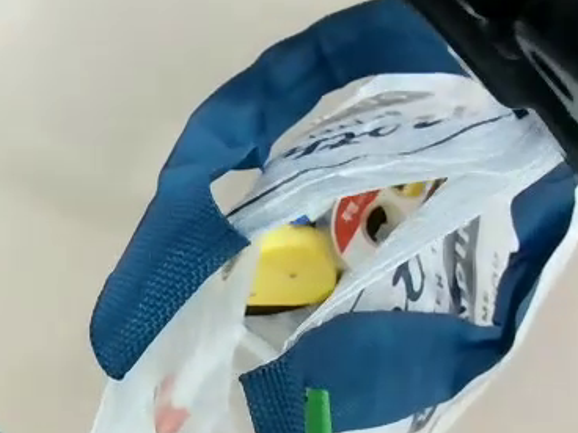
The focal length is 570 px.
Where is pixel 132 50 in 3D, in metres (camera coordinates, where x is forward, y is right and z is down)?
(0.447, -0.126, -0.139)

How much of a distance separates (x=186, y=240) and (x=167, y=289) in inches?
0.51

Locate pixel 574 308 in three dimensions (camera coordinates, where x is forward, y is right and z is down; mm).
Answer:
(374, 207, 61)

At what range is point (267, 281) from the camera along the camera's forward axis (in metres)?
0.390

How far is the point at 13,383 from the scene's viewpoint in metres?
0.398

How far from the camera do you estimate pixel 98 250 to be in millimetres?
415

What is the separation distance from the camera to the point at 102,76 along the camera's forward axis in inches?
17.49

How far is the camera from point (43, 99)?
44.5 centimetres

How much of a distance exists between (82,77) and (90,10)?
6.8cm

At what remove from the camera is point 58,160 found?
43.2cm

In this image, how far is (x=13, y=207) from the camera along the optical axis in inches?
16.85

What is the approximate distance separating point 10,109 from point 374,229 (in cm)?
32.0

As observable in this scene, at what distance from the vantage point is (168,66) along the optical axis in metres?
0.440

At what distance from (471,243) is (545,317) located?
0.265ft

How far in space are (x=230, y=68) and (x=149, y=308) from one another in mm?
329

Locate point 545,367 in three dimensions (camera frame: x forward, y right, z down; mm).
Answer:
(367, 184, 102)

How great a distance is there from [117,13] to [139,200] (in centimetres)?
17.2

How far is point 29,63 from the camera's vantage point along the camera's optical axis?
45.5cm
